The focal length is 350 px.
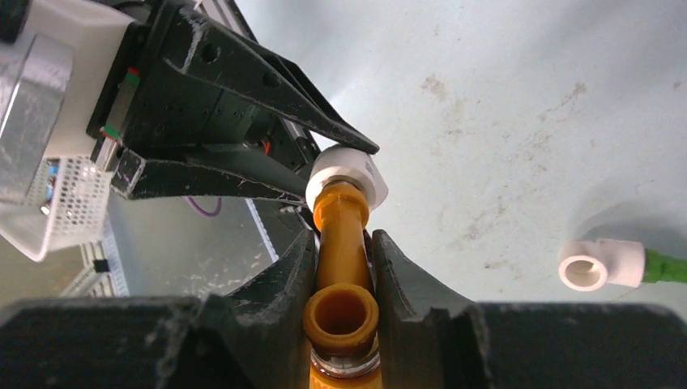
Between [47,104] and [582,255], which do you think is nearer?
[47,104]

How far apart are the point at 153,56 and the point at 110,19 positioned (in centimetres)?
1.6

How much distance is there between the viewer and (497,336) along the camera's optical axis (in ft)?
0.103

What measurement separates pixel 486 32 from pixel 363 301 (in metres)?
0.385

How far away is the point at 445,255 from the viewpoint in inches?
14.99

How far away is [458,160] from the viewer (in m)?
0.385

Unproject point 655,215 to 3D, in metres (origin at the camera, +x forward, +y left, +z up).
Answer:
(0.297, -0.267, -0.018)

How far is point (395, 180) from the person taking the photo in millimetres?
419

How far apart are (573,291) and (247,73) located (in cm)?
33.6

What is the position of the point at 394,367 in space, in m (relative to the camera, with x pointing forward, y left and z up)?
(0.073, -0.010, -0.036)

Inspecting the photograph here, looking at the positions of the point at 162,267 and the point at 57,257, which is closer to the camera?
the point at 162,267

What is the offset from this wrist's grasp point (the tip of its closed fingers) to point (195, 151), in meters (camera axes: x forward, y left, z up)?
(0.022, 0.074, 0.039)

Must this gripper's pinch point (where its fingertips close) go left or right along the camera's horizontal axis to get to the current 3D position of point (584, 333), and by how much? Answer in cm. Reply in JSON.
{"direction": "right", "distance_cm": 2.2}

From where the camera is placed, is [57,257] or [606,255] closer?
[606,255]

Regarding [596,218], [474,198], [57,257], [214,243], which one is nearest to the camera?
[596,218]

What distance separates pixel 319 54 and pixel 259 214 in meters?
0.245

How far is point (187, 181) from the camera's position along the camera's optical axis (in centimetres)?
16.0

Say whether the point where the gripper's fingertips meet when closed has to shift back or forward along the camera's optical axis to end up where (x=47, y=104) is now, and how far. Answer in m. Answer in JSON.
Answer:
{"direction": "back", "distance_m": 0.063}

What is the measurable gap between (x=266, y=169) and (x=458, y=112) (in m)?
0.267

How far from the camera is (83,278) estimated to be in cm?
70.1

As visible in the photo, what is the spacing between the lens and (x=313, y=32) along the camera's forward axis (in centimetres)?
50.5

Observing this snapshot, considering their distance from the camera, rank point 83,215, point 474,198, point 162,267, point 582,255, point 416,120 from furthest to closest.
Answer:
point 83,215
point 162,267
point 416,120
point 474,198
point 582,255

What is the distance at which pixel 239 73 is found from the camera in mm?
146

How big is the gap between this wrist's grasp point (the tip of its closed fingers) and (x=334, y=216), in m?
0.010

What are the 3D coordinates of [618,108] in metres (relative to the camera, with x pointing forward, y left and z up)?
(0.318, -0.251, 0.080)

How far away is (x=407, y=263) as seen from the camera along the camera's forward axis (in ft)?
0.336

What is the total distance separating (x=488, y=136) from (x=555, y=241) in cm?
12.5
